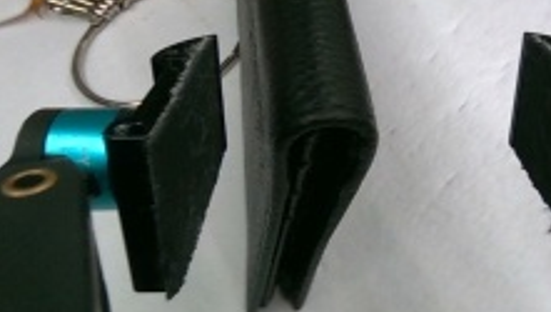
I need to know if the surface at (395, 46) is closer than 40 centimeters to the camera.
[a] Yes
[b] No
[a] Yes
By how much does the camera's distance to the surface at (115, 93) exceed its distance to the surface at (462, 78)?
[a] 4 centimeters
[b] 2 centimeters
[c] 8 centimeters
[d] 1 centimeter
[a] 4 centimeters
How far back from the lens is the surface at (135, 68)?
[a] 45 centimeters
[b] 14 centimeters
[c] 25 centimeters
[c] 25 centimeters
